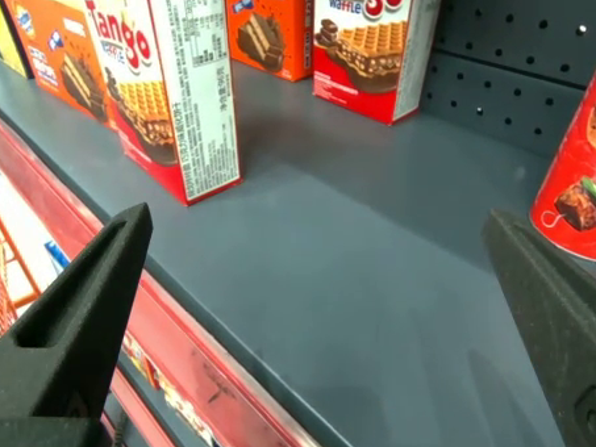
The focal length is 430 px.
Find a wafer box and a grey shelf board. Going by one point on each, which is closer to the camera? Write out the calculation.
Wafer box: at (374, 29), depth ≈ 36.7 cm
Grey shelf board: at (324, 264), depth ≈ 27.0 cm
Depths: 27.0 < 36.7
Closer to the camera: grey shelf board
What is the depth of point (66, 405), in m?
0.074
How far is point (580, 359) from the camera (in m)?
0.083
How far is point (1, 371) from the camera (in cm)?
7.1
